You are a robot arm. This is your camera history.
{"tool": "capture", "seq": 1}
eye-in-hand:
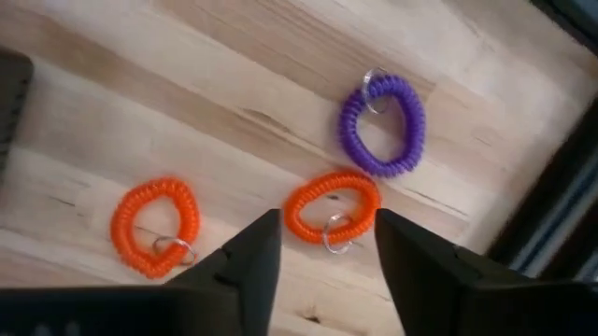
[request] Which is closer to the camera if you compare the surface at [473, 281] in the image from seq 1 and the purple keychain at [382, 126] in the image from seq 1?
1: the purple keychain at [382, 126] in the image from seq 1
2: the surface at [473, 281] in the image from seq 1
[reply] 2
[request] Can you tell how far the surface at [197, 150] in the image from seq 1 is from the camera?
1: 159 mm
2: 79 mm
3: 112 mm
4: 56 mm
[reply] 1
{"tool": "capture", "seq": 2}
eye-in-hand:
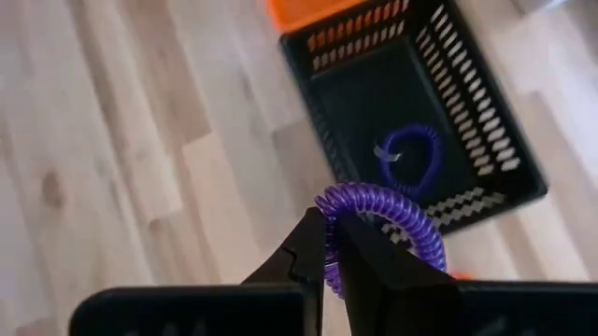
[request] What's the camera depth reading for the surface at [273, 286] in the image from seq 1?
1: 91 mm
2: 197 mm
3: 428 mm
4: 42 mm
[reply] 1
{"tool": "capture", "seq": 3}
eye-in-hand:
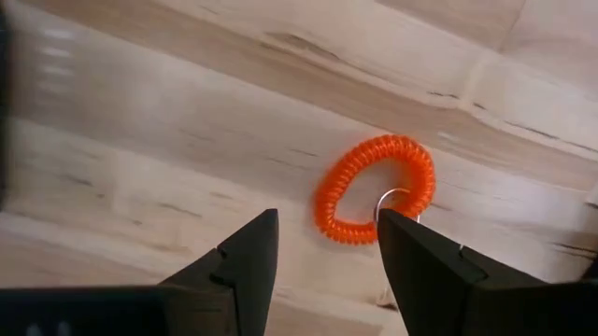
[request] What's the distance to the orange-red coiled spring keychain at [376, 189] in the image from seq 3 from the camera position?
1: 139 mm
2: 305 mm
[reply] 1
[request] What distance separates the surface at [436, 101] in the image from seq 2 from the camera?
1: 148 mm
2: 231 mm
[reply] 2
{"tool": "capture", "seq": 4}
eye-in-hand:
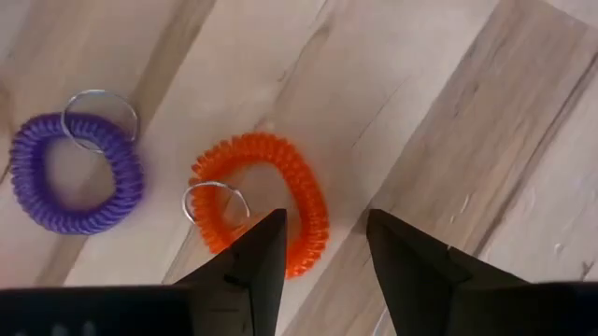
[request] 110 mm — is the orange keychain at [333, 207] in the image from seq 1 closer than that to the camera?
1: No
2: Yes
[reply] 1
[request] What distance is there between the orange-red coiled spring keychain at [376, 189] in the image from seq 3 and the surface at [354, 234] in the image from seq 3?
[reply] 23 mm
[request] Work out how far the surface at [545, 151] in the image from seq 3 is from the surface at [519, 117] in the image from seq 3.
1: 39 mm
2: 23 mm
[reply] 2
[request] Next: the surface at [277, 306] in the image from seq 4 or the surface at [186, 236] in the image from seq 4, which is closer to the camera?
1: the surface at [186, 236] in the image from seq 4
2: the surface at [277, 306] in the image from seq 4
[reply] 2
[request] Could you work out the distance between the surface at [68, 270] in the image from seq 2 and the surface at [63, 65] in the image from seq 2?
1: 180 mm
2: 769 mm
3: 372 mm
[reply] 1
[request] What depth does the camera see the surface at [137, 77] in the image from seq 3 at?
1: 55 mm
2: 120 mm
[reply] 2
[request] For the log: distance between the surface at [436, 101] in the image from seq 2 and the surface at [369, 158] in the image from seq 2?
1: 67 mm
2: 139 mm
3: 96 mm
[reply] 1
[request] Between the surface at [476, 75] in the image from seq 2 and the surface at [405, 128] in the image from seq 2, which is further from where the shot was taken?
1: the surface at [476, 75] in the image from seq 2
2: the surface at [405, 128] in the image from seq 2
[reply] 2
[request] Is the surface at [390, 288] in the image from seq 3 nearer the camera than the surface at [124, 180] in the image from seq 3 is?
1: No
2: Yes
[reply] 1
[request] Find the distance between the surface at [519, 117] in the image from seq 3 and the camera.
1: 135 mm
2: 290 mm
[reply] 1
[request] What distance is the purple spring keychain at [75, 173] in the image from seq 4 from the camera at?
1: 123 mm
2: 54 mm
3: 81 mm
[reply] 1
